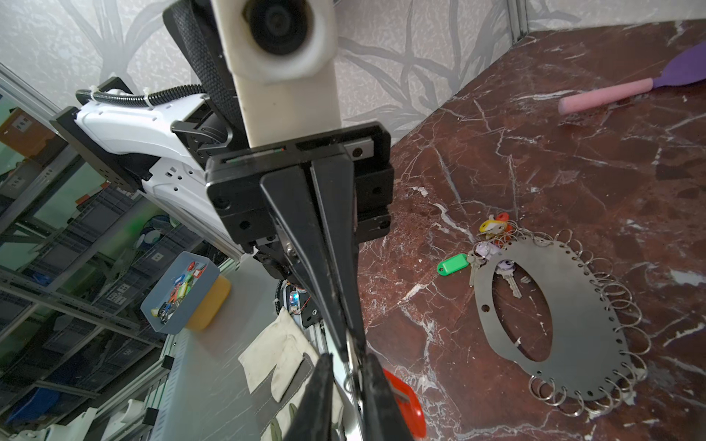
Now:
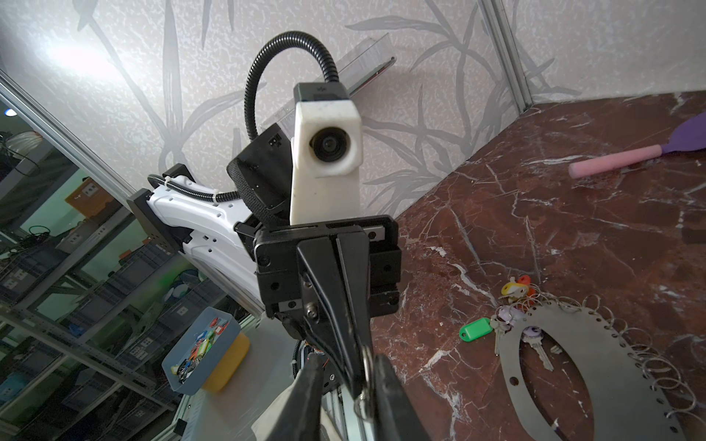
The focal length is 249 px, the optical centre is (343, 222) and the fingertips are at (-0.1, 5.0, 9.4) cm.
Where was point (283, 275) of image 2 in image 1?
[252, 214]
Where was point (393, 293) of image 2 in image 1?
[384, 217]
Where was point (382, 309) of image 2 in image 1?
[372, 234]
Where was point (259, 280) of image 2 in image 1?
[224, 222]
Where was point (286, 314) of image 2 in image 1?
[266, 255]
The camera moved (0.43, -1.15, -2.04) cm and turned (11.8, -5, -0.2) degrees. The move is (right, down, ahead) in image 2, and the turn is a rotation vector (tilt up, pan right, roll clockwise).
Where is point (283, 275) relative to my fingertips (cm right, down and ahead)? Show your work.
Match in image 1: (252, 214)
Lens distortion: small, but non-square pixels can throw off triangulation
Depth by eye ≈ 16.7 cm
Right of the camera ≈ -4.0 cm
Down from the camera ≈ 3.4 cm
From the fingertips = (right, down, depth) - fingertips = (-4.0, 3.4, 16.7) - (-0.1, 5.0, 9.4) = (-3.9, -1.6, 7.3) cm
Between the fingers? no
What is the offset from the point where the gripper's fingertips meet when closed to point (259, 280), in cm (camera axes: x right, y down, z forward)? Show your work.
Match in image 1: (224, 222)
Lens distortion: small, but non-square pixels can throw off triangulation
Depth by eye ≈ 16.7 cm
Right of the camera ≈ -5.7 cm
Down from the camera ≈ 3.6 cm
From the fingertips = (right, down, depth) - fingertips = (-5.7, 3.6, 16.7) - (-0.1, 5.0, 9.4) = (-5.6, -1.4, 7.3) cm
Between the fingers? no
